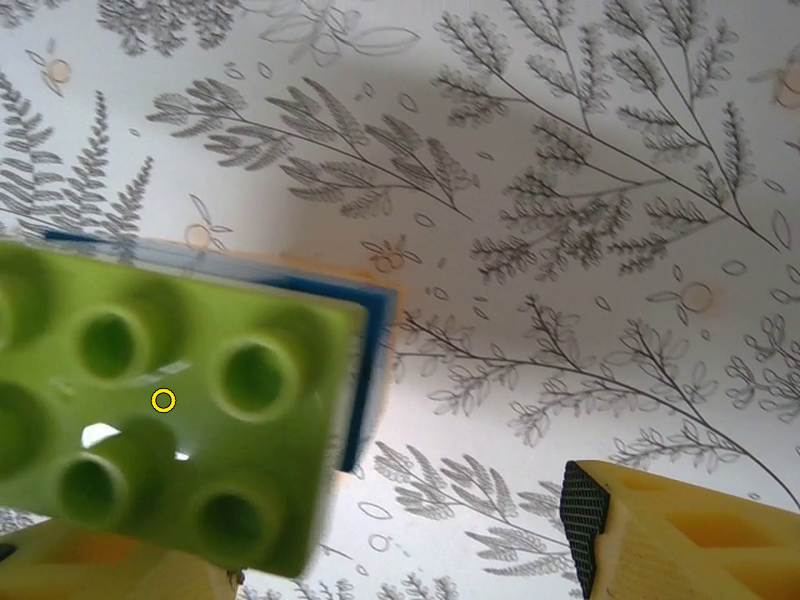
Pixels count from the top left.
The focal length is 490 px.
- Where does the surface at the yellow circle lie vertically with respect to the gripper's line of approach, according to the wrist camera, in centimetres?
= up by 3.8
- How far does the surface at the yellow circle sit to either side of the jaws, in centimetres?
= left by 2.9
